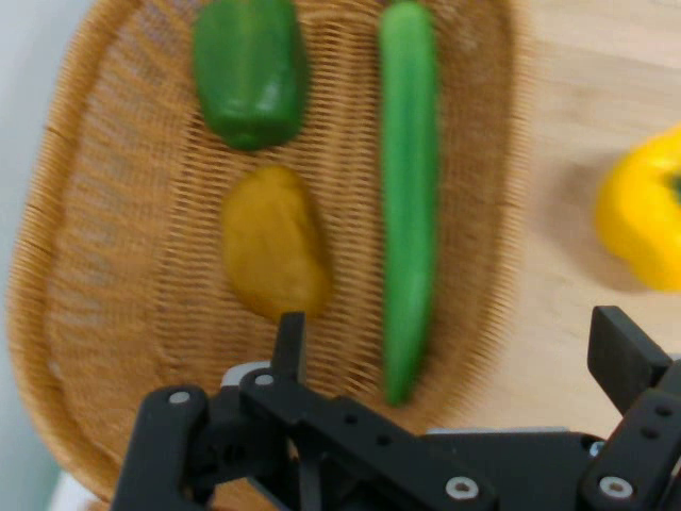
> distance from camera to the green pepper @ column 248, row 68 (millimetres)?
343
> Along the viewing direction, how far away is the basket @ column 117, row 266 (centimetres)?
37.1
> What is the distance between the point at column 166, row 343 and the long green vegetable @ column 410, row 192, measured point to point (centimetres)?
16.7
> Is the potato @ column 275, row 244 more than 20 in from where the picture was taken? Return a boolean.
false
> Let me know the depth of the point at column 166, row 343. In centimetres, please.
37.9
